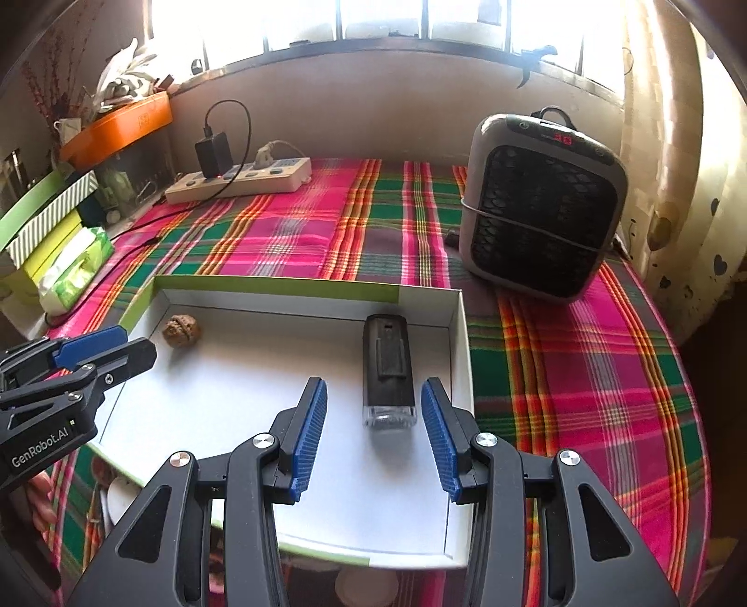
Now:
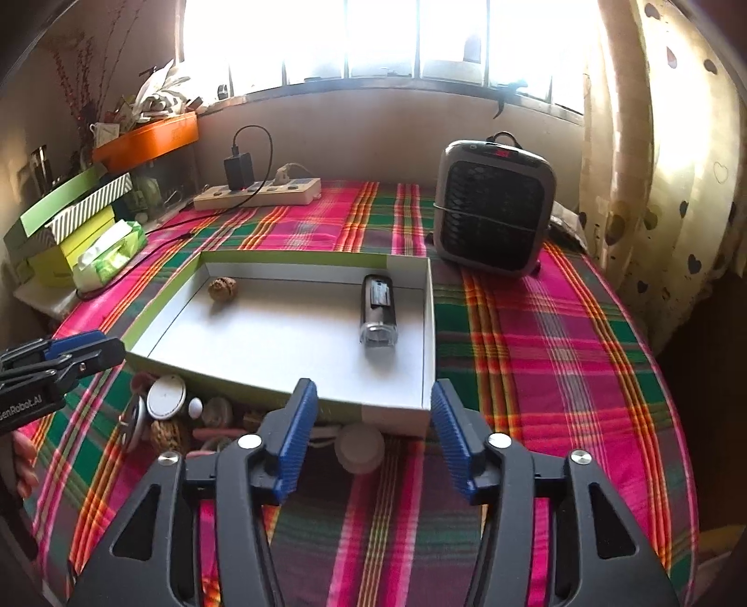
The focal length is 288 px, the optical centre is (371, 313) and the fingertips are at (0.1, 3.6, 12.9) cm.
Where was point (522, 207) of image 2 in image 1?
[584, 217]
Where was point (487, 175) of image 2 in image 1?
[540, 168]
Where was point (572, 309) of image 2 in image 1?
[622, 344]
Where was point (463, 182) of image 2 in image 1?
[507, 177]
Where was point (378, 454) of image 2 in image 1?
[389, 597]
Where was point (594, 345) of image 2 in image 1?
[644, 395]
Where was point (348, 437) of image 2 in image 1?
[353, 580]
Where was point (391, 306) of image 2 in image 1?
[407, 373]
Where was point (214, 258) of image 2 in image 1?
[172, 284]
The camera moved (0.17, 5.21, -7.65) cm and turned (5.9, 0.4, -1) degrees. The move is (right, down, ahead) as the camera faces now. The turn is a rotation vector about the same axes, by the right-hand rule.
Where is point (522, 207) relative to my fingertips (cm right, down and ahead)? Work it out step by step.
Match in image 1: (584, 217)
Lens distortion: too large to triangulate
Estimated depth ≈ 22.3 cm
Right of the camera ≈ 13.7 cm
Down from the camera ≈ -9.6 cm
From the fingertips = (right, down, depth) - fingertips = (13.7, -9.6, 22.3) - (0.1, 3.6, 12.9) = (13.6, -13.2, 9.4) cm
Between the fingers? no
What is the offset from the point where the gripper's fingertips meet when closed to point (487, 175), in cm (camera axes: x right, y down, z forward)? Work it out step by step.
Match in image 1: (540, 168)
Lens distortion: too large to triangulate
Estimated depth ≈ 22.3 cm
Right of the camera ≈ 10.5 cm
Down from the camera ≈ -12.4 cm
From the fingertips = (right, down, depth) - fingertips = (10.5, -12.4, 22.3) - (0.1, 3.6, 12.9) = (10.4, -16.0, 9.4) cm
Between the fingers? no
